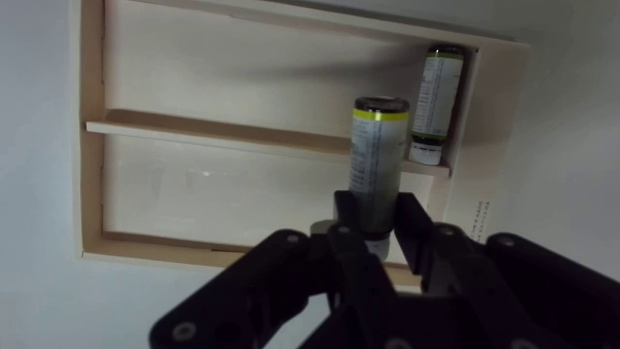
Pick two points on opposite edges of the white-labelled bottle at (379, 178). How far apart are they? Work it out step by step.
Physical span ~ 2.2 cm
Opposite edges: (348, 176), (399, 180)
Span in the image = sqrt((399 - 348)**2 + (180 - 176)**2) = 51 px
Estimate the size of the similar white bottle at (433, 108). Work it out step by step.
Physical span ~ 7.9 cm
Opposite edges: (421, 163), (448, 45)
Span in the image = sqrt((448 - 421)**2 + (163 - 45)**2) = 121 px
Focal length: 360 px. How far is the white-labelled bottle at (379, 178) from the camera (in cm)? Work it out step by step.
Depth = focal length * physical span / span in the image = 360 * 2.2 / 51 = 15.5 cm
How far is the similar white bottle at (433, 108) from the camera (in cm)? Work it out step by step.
Depth = focal length * physical span / span in the image = 360 * 7.9 / 121 = 23.5 cm
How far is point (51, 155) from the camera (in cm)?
25.0
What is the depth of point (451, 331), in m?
0.084
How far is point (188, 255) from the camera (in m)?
0.263
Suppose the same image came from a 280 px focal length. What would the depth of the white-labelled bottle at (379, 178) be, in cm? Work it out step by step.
Depth = focal length * physical span / span in the image = 280 * 2.2 / 51 = 12.1 cm
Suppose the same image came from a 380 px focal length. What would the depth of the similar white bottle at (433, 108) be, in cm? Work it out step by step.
Depth = focal length * physical span / span in the image = 380 * 7.9 / 121 = 24.8 cm
